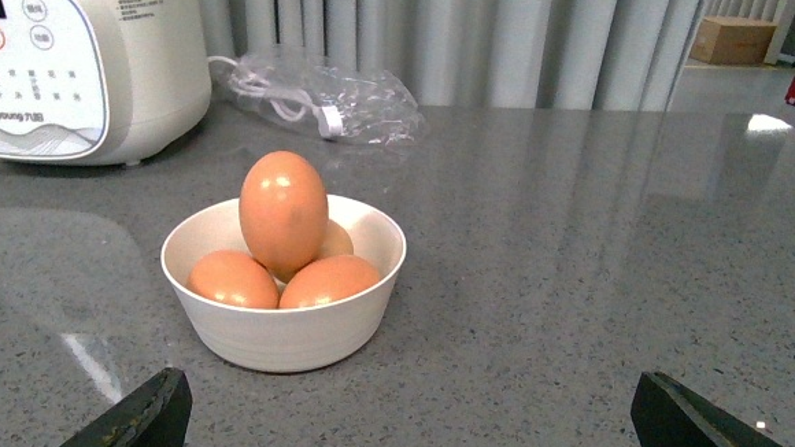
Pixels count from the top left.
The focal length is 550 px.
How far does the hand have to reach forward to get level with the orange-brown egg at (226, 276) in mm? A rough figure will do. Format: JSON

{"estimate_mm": 139}

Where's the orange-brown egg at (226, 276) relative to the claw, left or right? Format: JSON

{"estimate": "left"}

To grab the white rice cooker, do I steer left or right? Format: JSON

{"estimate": "left"}

